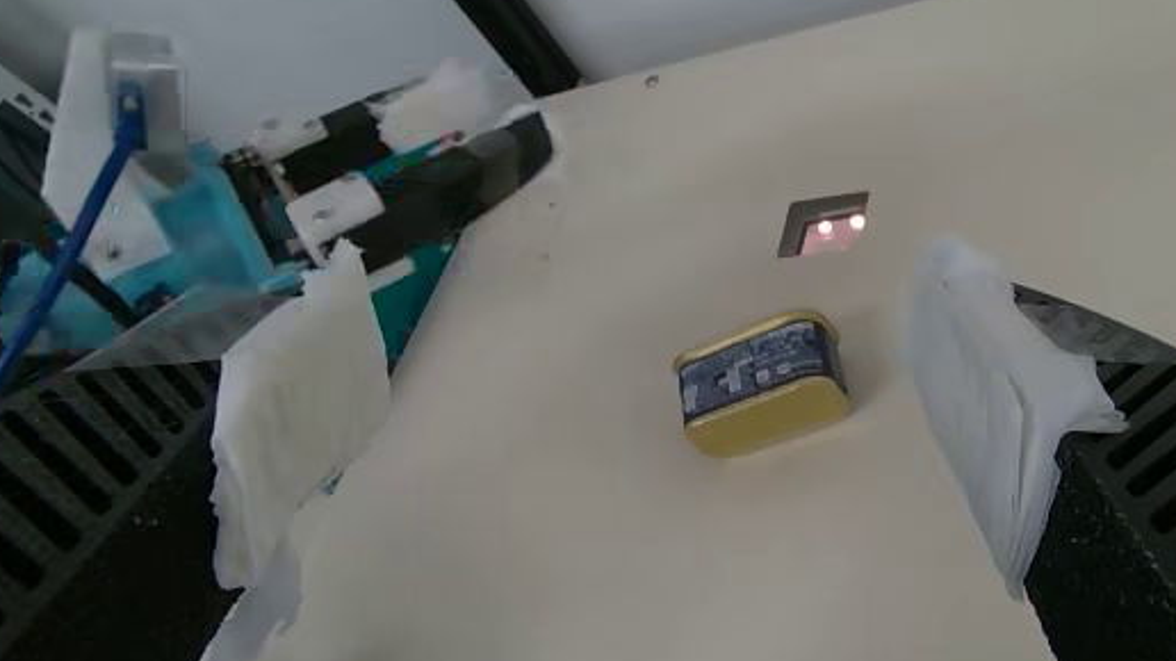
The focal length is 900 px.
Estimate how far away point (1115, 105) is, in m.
0.566
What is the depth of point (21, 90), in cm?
111.8
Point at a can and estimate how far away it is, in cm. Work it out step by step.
Position in the image: (769, 381)
Edges: (685, 411), (837, 357)
Span in the image = √((837 - 685)² + (411 - 357)²) = 161 px
Physical span ≈ 9.4 cm
Distance = focal length × physical span / span in the image = 900 × 9.4 / 161 = 52.5 cm
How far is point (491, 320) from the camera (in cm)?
76.2
